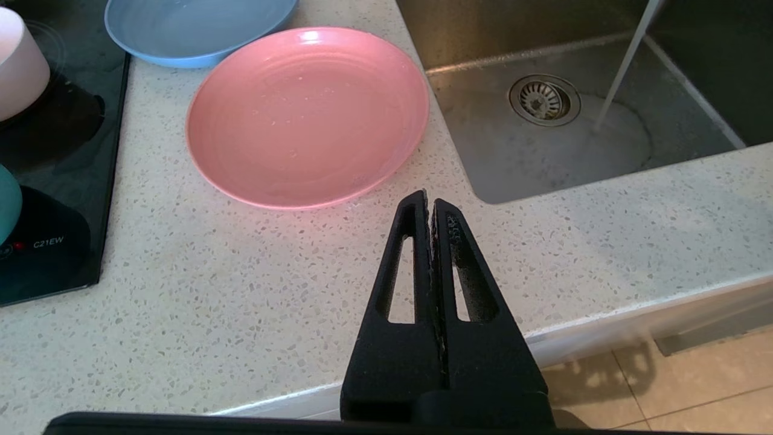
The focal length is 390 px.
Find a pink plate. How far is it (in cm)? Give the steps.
Location: (308, 115)
Edge pixels: (186, 118), (428, 118)
Size in pixels = 428 - 186 = 242 px
Actual size: about 20.6 cm
Depth = focal length * actual size / size in pixels = 390 * 20.6 / 242 = 33.2 cm
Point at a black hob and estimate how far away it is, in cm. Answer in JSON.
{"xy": [54, 199], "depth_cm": 32.9}
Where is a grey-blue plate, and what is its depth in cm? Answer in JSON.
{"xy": [192, 27], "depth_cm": 44.4}
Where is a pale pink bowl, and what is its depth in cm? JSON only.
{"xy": [18, 64], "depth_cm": 36.1}
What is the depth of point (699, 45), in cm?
61.0
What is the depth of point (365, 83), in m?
0.380
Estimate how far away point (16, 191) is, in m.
0.304
